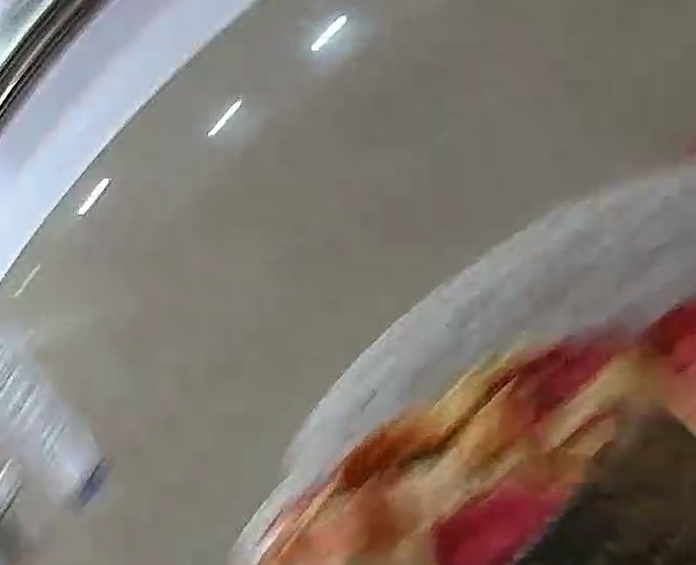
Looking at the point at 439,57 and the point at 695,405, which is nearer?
the point at 695,405

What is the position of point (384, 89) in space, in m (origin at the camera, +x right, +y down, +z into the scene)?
(0.056, -0.383, 1.236)

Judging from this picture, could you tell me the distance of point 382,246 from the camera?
126.3 centimetres

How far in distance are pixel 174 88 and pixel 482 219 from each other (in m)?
0.738

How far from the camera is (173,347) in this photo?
1434 millimetres

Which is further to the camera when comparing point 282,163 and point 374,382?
point 282,163

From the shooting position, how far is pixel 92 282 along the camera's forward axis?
1.489 m

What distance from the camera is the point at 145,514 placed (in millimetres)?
1532

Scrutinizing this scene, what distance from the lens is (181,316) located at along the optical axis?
1.419m

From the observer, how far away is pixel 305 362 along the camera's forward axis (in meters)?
1.339

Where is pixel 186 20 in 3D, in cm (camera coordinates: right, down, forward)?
(-38.1, -60.9, 135.9)

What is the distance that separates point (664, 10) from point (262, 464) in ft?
4.146

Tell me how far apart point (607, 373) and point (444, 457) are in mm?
253

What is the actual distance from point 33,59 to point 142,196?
54.2cm

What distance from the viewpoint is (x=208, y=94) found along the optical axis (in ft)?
4.437

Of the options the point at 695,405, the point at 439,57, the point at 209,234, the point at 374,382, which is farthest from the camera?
the point at 209,234

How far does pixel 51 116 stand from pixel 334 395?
3.444 ft

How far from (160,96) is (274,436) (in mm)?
810

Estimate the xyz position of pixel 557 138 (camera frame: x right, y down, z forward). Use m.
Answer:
(0.368, -0.282, 1.145)

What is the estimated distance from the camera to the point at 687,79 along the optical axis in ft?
3.496

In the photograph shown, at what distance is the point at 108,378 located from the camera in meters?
1.505

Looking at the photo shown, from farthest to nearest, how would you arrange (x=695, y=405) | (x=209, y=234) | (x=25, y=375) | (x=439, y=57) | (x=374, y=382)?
(x=25, y=375) > (x=209, y=234) > (x=439, y=57) > (x=374, y=382) > (x=695, y=405)
